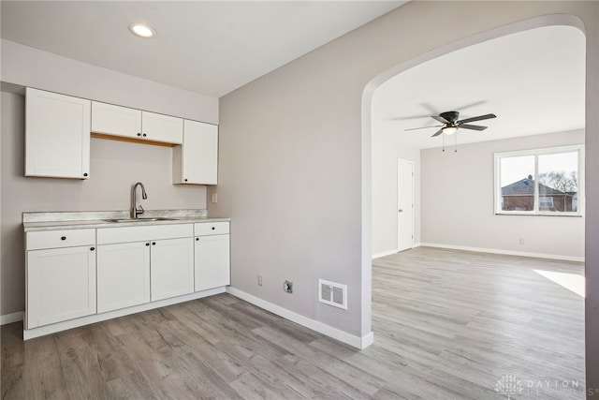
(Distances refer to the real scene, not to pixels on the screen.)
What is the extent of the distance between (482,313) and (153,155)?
13.0ft

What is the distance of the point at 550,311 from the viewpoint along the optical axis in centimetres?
295

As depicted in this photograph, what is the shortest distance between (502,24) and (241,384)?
2516 mm

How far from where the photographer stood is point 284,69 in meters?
2.85

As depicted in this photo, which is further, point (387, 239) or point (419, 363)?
point (387, 239)

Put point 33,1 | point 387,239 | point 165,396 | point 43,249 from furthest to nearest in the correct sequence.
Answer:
point 387,239, point 43,249, point 33,1, point 165,396

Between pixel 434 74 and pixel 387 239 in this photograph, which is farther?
pixel 387 239

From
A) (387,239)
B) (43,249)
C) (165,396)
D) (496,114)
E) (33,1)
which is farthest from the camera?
(387,239)

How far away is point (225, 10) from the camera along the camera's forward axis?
6.74 ft

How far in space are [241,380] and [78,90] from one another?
9.59 feet

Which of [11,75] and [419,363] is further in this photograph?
[11,75]

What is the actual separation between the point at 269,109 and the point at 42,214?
94.2 inches

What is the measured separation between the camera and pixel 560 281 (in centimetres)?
405

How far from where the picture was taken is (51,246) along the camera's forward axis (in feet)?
7.82

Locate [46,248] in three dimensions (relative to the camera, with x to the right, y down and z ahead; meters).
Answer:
(-2.04, 0.39, 2.37)

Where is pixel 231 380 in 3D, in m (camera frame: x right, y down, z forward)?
(-0.42, 1.12, 1.81)

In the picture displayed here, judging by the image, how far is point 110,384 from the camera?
5.80 feet

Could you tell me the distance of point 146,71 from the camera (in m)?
2.99

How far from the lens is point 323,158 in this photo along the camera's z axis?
8.13 feet

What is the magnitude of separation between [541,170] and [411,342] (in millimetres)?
5601

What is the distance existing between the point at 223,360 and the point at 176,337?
570 mm

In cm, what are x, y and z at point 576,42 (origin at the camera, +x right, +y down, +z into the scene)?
(231, -131, 244)

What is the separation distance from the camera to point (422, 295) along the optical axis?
3.46 m
